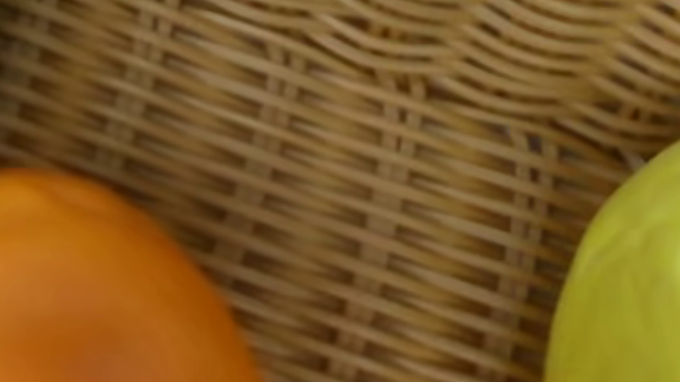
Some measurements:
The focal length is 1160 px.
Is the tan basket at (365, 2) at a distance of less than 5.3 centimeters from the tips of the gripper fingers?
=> no
